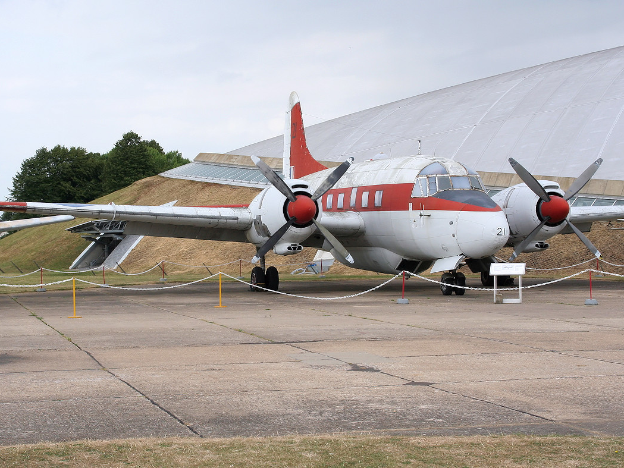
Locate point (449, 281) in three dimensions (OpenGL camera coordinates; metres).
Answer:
(4.17, -1.45, -20.72)

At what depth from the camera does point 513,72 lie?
178 ft

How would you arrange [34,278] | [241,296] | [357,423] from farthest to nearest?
[34,278], [241,296], [357,423]

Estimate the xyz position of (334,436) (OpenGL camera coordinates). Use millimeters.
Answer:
(179, -1659, -5545)

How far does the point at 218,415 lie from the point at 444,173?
599 inches

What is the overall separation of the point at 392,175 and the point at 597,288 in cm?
837

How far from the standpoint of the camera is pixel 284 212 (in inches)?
823

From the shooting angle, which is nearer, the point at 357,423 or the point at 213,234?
the point at 357,423

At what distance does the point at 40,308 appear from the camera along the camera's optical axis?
1786cm

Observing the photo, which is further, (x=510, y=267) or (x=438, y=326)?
(x=510, y=267)

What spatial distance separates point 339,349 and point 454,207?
9826mm

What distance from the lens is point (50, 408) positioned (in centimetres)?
651

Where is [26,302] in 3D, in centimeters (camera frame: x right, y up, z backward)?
(-855, -205, -1997)

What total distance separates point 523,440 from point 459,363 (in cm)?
379

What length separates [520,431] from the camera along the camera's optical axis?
5793 mm

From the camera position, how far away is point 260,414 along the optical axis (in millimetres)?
6405

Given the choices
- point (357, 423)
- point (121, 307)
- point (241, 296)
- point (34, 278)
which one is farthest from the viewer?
point (34, 278)

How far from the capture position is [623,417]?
247 inches

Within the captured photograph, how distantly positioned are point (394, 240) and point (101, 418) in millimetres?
15979

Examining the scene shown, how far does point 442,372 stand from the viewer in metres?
8.55

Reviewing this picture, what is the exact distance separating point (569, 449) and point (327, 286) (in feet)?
70.8

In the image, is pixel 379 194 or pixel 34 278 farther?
pixel 34 278

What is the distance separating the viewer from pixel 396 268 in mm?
22379
